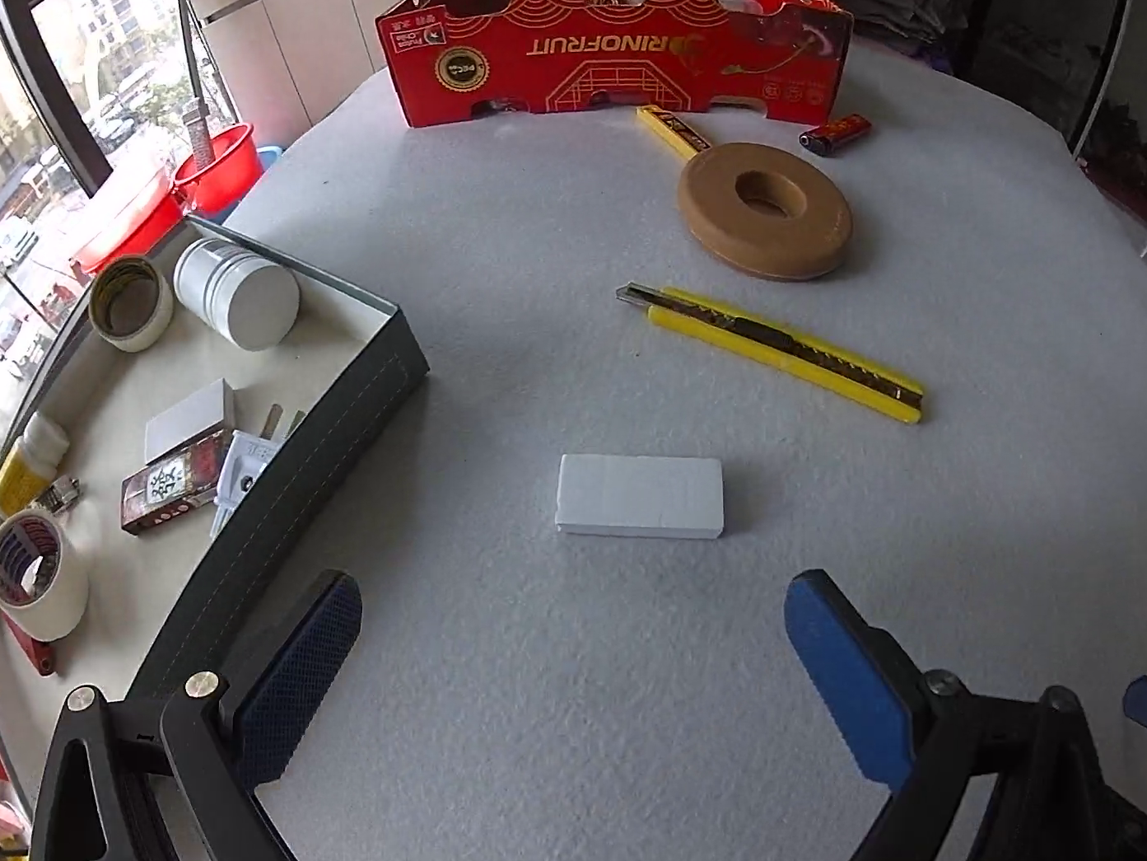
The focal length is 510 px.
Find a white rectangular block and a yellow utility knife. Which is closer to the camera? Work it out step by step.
White rectangular block: pixel (641, 497), depth ≈ 14.7 cm
Yellow utility knife: pixel (775, 350), depth ≈ 17.0 cm
Comparison: 14.7 < 17.0
Answer: white rectangular block
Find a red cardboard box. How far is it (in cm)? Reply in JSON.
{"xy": [618, 62], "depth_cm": 24.6}
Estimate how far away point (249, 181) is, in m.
1.102
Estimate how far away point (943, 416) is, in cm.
16.1
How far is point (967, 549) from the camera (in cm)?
13.6
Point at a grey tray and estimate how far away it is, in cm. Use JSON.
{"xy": [322, 437], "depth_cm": 14.8}
